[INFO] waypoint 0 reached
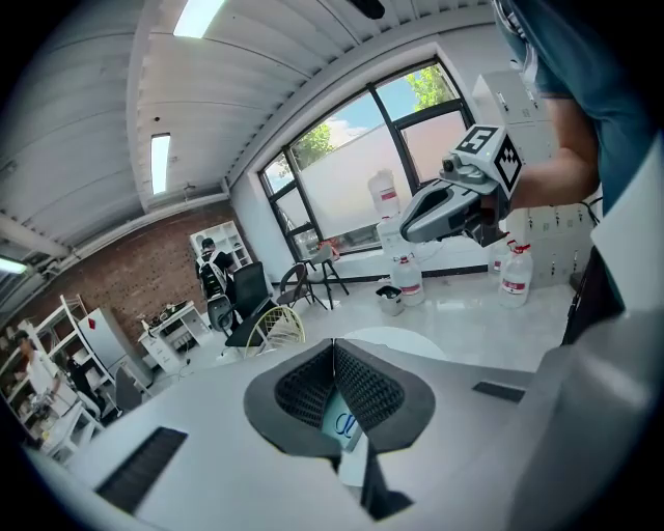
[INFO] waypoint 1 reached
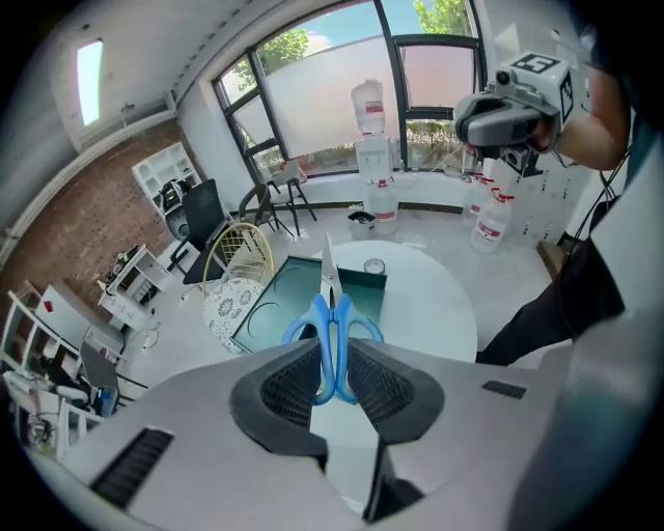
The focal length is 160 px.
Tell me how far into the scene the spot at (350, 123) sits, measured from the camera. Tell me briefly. Maybe 5.6ft.
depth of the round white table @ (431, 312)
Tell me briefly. 1.1ft, roughly.
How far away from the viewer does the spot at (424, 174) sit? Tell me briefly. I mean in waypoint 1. 5.5ft or so.
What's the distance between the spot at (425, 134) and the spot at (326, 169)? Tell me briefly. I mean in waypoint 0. Estimated: 5.5ft.
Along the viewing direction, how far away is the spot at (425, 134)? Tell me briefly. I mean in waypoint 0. Looks like 5.0ft.
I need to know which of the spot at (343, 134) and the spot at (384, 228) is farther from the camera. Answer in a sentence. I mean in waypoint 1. The spot at (343, 134) is farther.
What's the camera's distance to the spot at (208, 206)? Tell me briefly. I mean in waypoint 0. 10.5ft.
